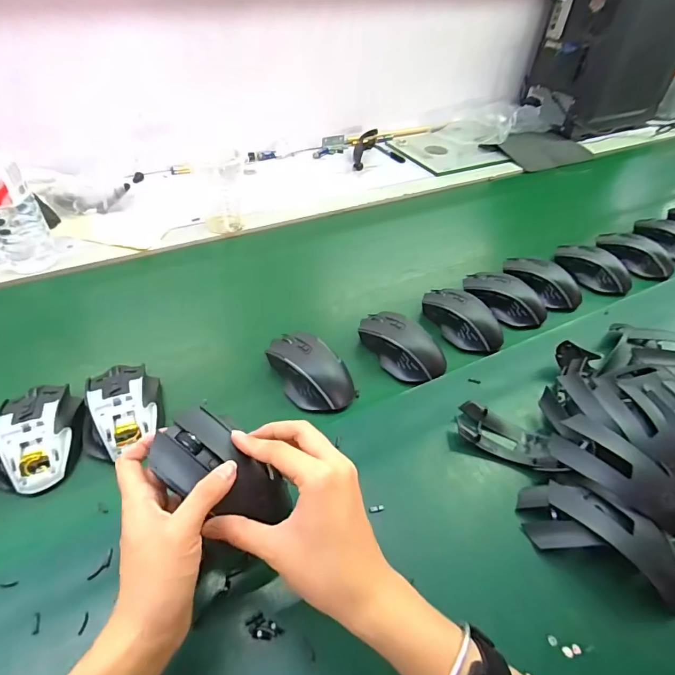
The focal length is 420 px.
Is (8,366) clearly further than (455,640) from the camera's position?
Yes

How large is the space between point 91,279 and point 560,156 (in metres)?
1.077

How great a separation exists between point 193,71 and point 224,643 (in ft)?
2.911

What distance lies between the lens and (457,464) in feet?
1.412

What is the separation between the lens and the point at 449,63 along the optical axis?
3.327 ft

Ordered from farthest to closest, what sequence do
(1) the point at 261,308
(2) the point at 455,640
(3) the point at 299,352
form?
(1) the point at 261,308
(3) the point at 299,352
(2) the point at 455,640

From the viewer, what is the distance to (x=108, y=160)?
778 millimetres

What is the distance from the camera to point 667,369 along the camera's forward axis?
458 mm

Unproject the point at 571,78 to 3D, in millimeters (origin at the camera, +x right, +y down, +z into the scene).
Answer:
(570, -634, 1009)

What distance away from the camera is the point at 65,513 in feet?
1.236

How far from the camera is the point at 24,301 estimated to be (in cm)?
70.9

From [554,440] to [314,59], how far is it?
0.859 m

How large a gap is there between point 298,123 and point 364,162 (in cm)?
17.1

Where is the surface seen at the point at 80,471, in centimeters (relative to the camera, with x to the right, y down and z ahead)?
(-24.7, 12.7, 40.9)

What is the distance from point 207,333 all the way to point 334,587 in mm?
732

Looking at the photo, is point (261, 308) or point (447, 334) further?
point (261, 308)

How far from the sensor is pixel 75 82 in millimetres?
696

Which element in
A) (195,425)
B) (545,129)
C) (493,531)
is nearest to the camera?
(195,425)

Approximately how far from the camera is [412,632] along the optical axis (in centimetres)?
25.9

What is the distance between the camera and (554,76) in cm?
104.8

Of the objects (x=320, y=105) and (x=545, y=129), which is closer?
(x=320, y=105)

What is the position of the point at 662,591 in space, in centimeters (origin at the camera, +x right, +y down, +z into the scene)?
(24.7, 19.2, 34.0)

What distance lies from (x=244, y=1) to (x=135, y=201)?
16.55 inches
